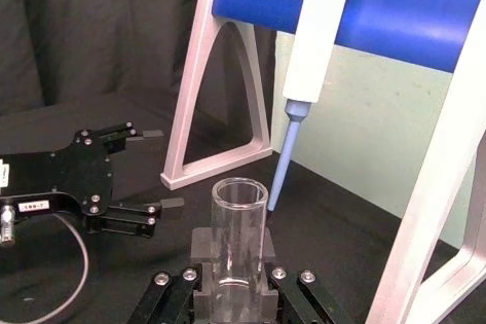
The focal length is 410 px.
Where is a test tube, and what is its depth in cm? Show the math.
Pixel: (237, 198)
Endpoints: (211, 249), (261, 250)
Span in pixels = √((261 − 211)² + (250 − 249)²) = 50 px
Real span ≈ 1.7 cm
Distance from the camera = focal length × real span ÷ span in pixels = 410 × 1.7 ÷ 50 = 13.9 cm
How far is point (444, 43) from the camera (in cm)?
24.9
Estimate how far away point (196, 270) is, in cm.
14.1
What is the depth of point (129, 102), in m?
0.729
